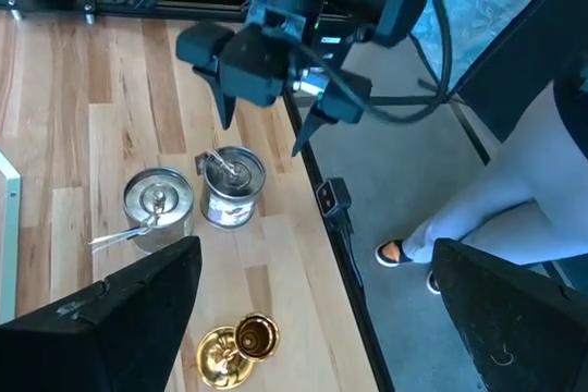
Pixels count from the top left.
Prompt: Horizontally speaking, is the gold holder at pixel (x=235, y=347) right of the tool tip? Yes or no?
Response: no

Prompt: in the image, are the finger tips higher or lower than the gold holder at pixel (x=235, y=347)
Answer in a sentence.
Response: In the image, the finger tips appear higher than the gold holder at pixel (x=235, y=347).

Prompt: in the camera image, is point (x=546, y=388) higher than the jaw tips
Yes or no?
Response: No.

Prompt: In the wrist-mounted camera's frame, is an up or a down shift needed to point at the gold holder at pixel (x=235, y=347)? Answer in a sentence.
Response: Head down to aim at the gold holder at pixel (x=235, y=347).

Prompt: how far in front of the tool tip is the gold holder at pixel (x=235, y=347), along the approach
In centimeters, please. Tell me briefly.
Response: 23.4 cm.

